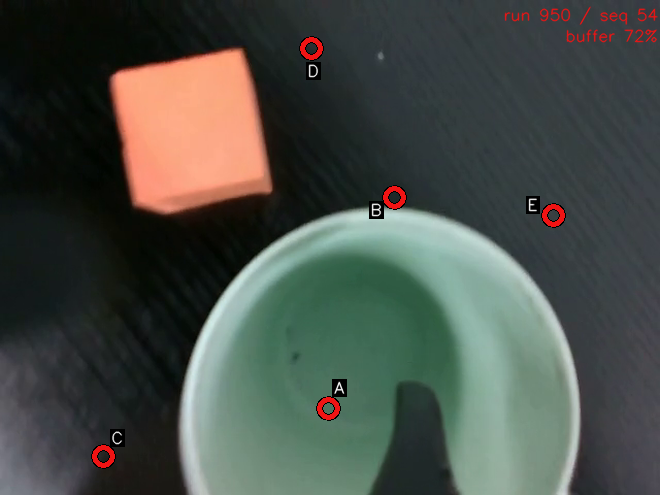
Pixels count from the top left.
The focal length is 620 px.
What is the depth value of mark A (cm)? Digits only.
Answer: 19.9
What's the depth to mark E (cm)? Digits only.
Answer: 22.5
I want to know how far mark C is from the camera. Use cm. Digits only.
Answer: 21.3
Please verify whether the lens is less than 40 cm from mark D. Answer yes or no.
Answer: yes
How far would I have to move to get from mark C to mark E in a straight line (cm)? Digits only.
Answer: 17.8
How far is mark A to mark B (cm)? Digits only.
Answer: 7.5
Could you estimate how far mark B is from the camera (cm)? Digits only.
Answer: 21.5
